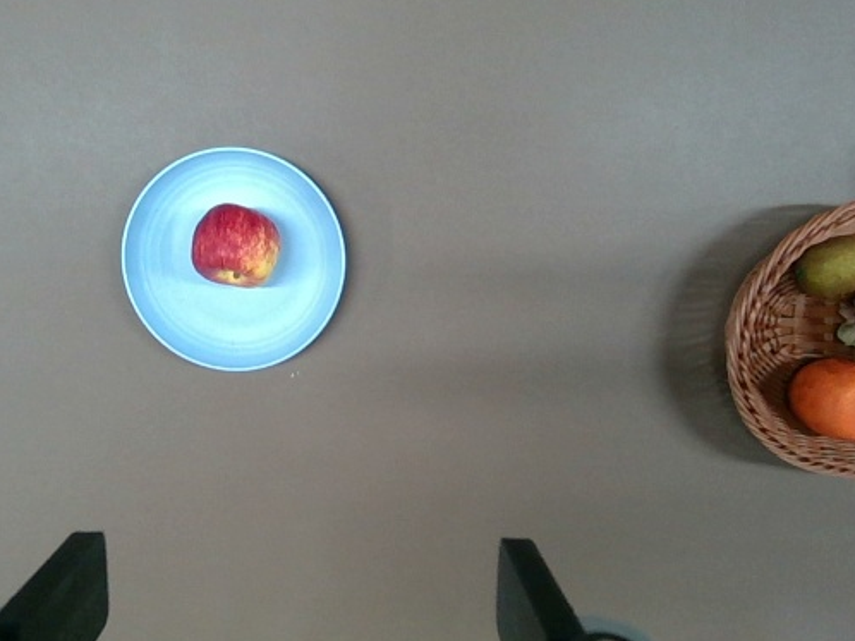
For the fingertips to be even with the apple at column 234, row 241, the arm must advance 37.3 centimetres.
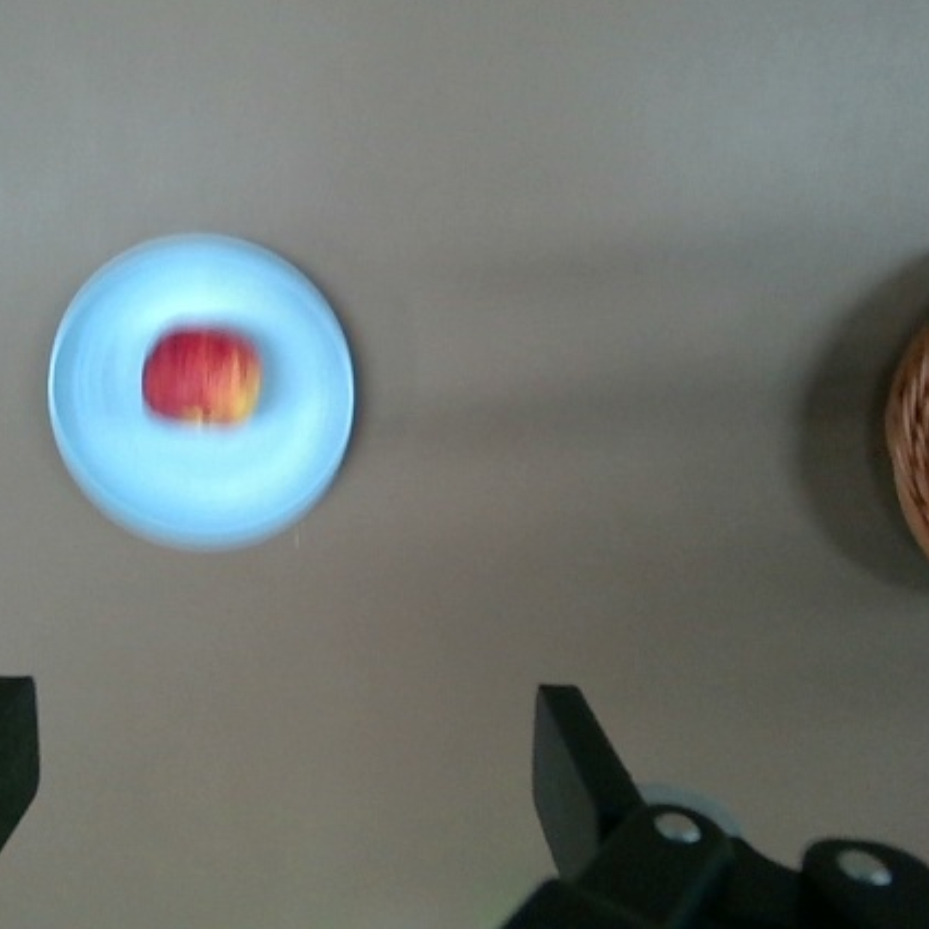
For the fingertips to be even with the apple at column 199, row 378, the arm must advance 32.9 centimetres.
